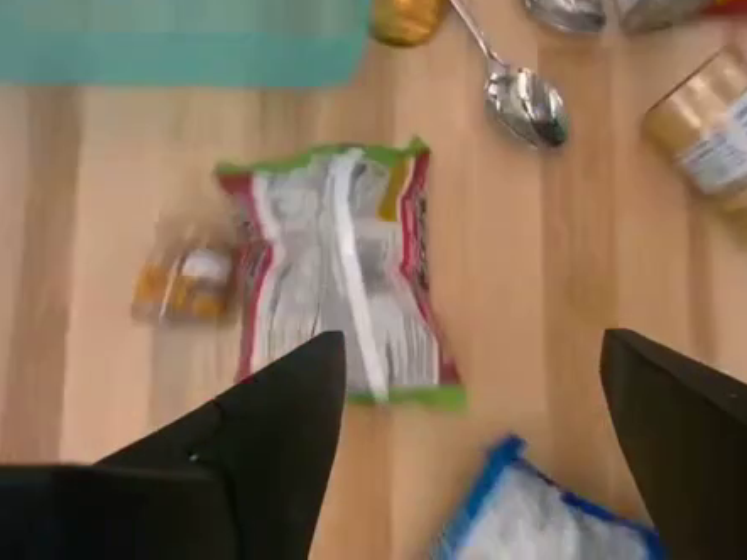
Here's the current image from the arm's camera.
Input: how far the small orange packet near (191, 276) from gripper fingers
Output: 7.9 inches
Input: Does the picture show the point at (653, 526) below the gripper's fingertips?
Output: yes
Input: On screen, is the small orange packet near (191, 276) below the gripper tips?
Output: no
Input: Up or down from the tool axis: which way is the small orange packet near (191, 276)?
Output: down
